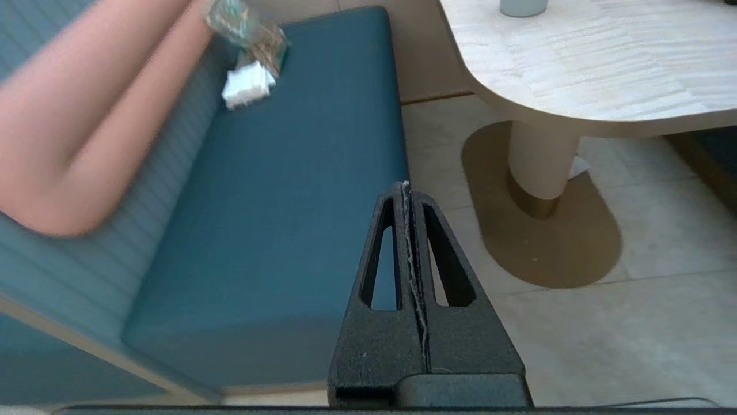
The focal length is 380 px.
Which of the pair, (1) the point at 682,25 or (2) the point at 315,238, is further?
(2) the point at 315,238

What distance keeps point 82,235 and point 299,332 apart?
0.380 metres

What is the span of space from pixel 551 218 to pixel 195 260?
1.005 m

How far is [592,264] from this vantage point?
3.438 ft

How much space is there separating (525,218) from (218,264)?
0.918 meters

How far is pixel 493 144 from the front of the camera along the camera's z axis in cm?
141.3

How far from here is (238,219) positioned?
75.0 cm

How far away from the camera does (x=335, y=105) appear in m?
0.948

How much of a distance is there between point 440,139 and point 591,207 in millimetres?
586

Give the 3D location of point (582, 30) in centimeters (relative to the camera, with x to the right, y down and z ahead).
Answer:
(25.8, -21.9, 45.0)

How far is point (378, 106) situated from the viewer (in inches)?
35.94

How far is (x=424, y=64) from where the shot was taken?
1.536 metres

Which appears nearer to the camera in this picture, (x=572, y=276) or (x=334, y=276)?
(x=334, y=276)

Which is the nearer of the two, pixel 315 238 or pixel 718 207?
pixel 315 238

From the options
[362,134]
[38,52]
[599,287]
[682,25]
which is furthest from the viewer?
[599,287]

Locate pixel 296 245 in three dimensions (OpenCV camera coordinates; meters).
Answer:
(-0.129, 0.061, 0.678)

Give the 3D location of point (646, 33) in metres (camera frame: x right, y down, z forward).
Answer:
(0.316, -0.203, 0.423)

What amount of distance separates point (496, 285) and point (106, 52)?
3.402 feet

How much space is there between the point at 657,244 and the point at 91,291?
4.421 ft

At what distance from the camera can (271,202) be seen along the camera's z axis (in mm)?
765

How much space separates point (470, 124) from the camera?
150.9cm

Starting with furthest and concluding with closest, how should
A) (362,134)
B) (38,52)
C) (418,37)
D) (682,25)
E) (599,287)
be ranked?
(418,37) > (599,287) > (362,134) > (38,52) > (682,25)

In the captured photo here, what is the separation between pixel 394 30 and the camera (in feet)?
4.695
